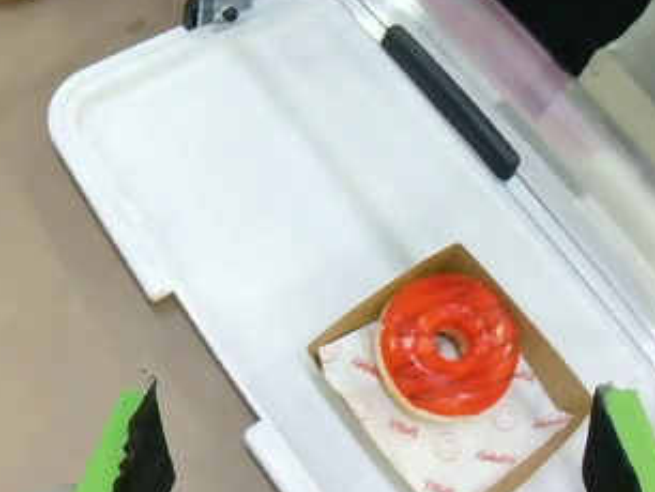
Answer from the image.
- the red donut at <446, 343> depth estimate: 48 cm.
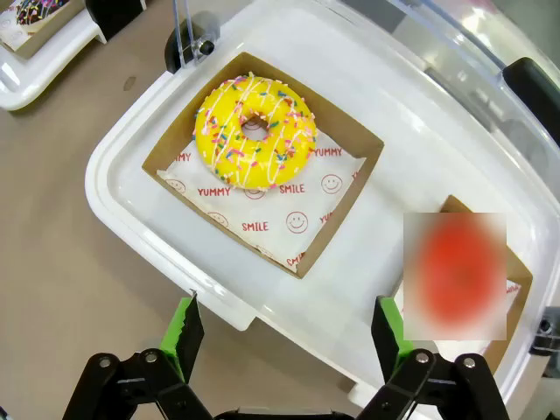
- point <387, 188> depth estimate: 27 cm.
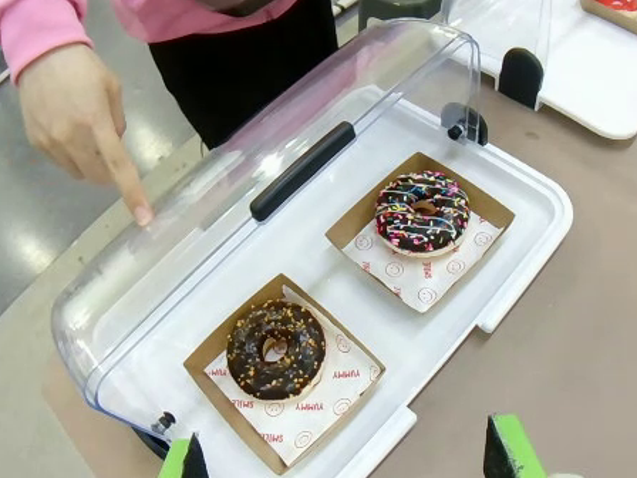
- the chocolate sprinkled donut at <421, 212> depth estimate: 49 cm.
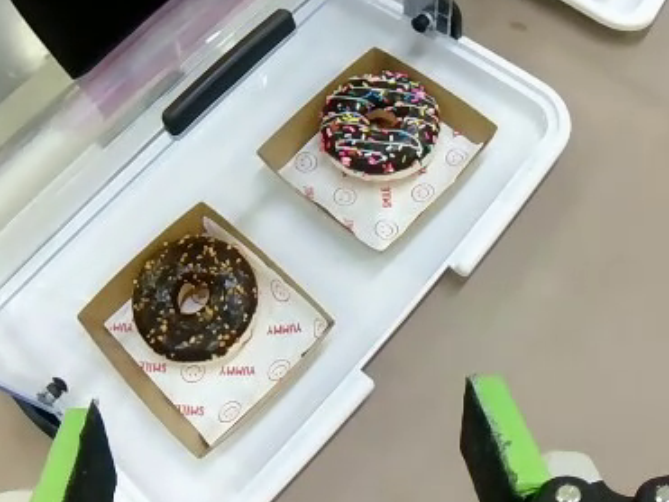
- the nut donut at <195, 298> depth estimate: 46 cm.
